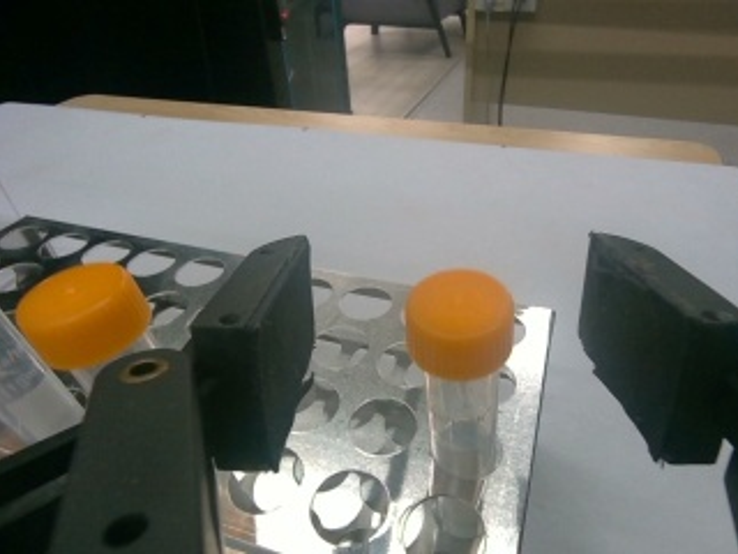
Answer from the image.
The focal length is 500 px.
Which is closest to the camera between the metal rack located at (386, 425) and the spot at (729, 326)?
the spot at (729, 326)

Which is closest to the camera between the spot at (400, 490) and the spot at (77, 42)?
the spot at (400, 490)

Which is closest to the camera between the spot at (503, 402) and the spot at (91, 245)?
the spot at (503, 402)

